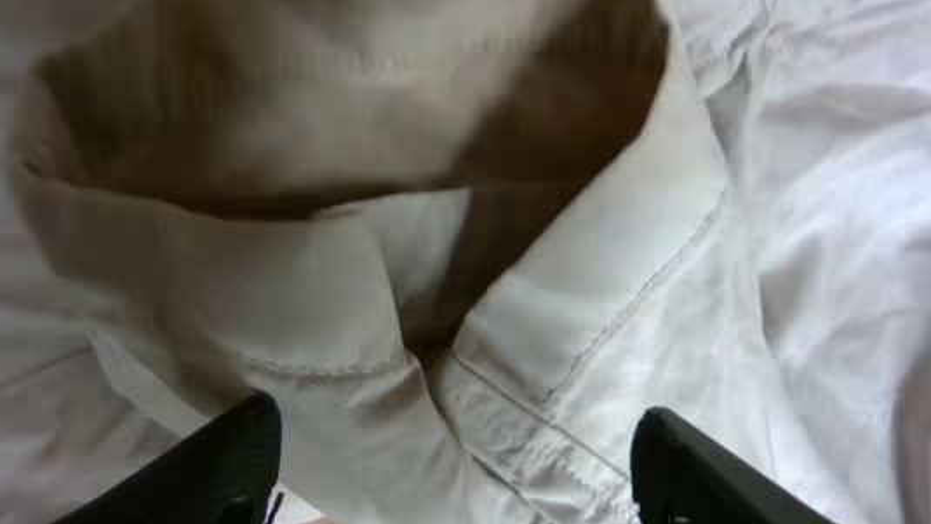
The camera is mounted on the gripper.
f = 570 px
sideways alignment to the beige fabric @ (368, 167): 1.0 inches left.
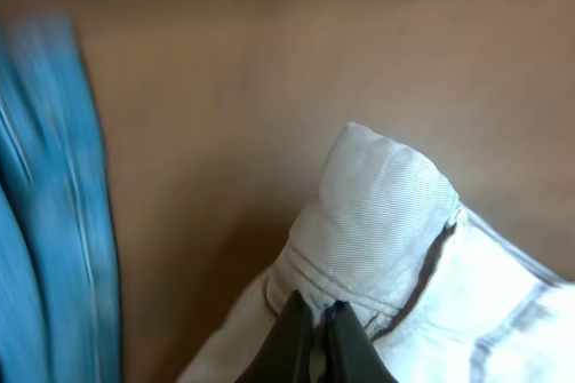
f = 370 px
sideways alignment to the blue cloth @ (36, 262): 6.7 inches left.
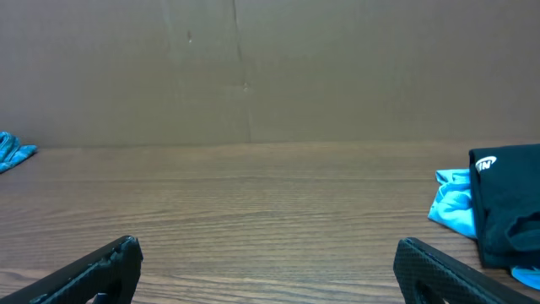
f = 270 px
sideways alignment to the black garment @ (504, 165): 11.4 inches right.
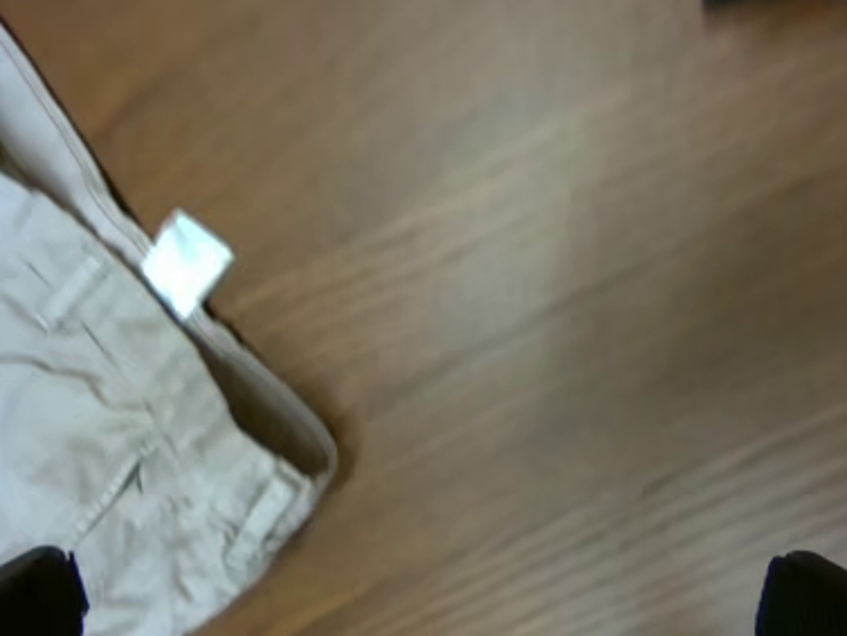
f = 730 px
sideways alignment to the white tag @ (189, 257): 4.7 inches left.
